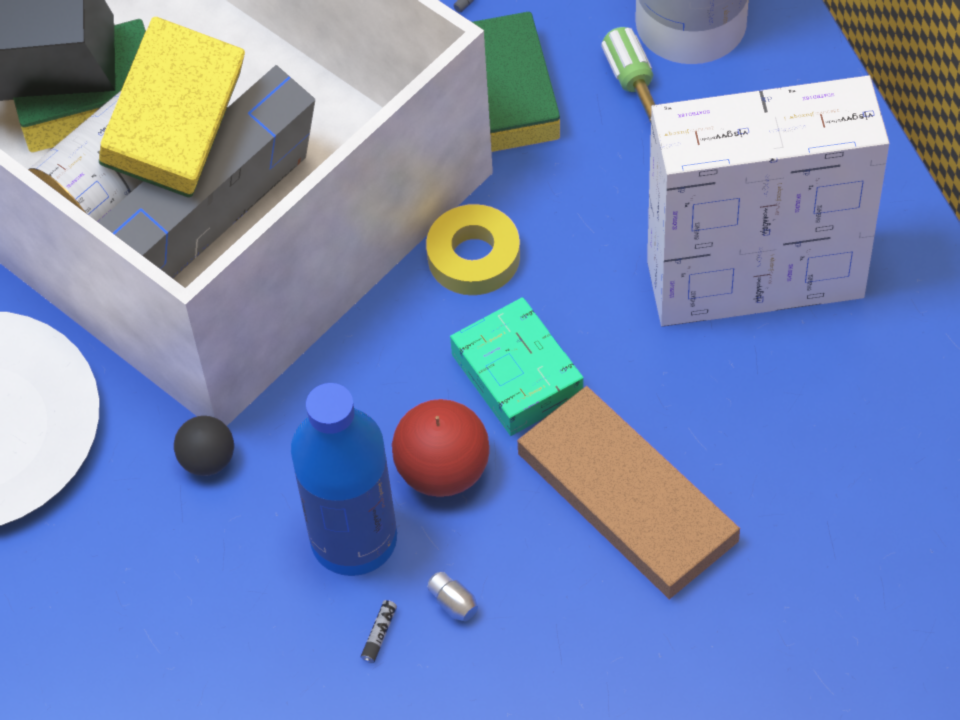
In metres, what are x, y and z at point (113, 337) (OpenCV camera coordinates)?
(-0.266, -0.016, 1.804)

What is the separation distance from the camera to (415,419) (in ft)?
5.632

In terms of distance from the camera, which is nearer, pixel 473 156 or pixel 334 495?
pixel 334 495

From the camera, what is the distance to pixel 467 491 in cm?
175.3

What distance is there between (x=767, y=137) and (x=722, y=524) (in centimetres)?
26.7

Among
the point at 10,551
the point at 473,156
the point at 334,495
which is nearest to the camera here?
the point at 334,495

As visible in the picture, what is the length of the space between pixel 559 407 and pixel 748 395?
5.46 inches

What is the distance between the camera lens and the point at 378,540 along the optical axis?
5.558 ft

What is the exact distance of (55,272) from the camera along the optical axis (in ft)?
5.882

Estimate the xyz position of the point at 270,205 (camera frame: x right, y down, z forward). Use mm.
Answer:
(-159, -117, 1888)

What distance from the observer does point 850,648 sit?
1677mm

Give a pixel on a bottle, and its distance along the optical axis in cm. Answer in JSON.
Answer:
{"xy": [344, 483], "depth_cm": 161.3}

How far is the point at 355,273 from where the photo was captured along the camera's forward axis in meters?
1.813

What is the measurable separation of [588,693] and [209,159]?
1.552 ft

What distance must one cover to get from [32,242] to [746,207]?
1.674ft

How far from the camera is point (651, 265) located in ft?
5.987

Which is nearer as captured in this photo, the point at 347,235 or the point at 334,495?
the point at 334,495

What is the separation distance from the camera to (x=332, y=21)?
1890 millimetres
